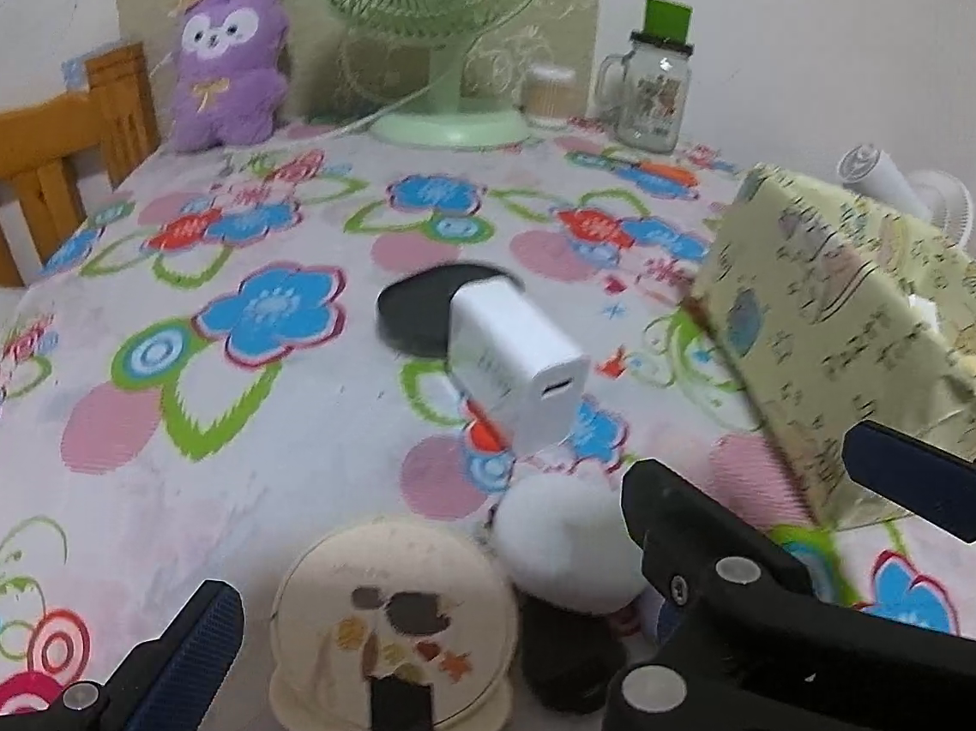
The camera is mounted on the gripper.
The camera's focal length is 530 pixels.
Distance from camera: which is greater, the purple plush or the white charger? Tell me briefly. Answer: It would be the purple plush.
Determine the length of the white charger. Tell me briefly. Answer: Estimated 6.8cm.
Tell me the distance from the camera to the box at pixel (819, 286). Tell me briefly. Answer: The box at pixel (819, 286) sits about 16.9cm away.
For the log: distance between the white charger at pixel (515, 363) and the purple plush at pixel (228, 89)? Tell me briefly. Answer: 48.6cm
